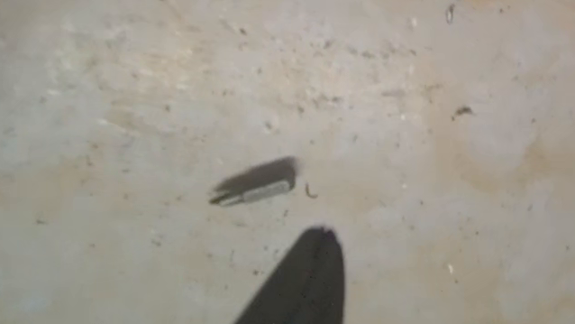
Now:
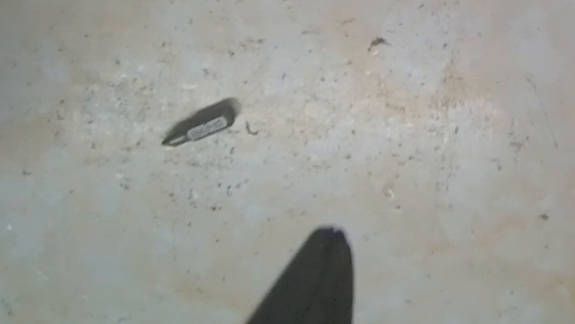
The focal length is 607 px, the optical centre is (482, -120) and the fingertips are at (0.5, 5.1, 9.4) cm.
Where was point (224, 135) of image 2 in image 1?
[280, 197]
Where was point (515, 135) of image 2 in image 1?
out of view
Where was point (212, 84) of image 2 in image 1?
[273, 141]
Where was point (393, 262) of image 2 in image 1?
out of view
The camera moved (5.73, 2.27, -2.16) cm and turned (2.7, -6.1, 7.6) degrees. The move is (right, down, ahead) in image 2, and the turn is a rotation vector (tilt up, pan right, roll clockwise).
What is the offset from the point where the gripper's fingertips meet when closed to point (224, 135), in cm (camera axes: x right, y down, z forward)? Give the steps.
Same point in image 1: (280, 197)
Lens distortion: small
Without the rotation = (280, 197) rotated by (-2.7, 6.1, -7.6) degrees = (390, 245)
Disparity in x = 390 - 224 = 166 px
Pixels from centre = 390 - 482 = -92 px
Depth = (focal length * move right - pixels from centre * move ahead) / disparity = (607 * 5.73 - (-92) * (-2.16)) / 166 = (3478.11 - 198.72) / 166 = 3279.39 / 166 = 19.8 cm
Right of the camera ~ -8.4 cm
Down from the camera ~ 7.7 cm
From the fingertips = (right, down, depth) - fingertips = (-8.4, 7.7, 19.8) - (0.5, 5.1, 9.4) = (-8.9, 2.6, 10.4) cm
Between the fingers? no
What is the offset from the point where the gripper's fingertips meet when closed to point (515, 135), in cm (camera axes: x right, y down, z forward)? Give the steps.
Same point in image 1: out of view, so can't triangulate
Depth ~ 20.9 cm
Right of the camera ~ 1.2 cm
Down from the camera ~ 8.2 cm
From the fingertips = (right, down, depth) - fingertips = (1.2, 8.2, 20.9) - (0.5, 5.1, 9.4) = (0.7, 3.1, 11.5) cm
Between the fingers? no
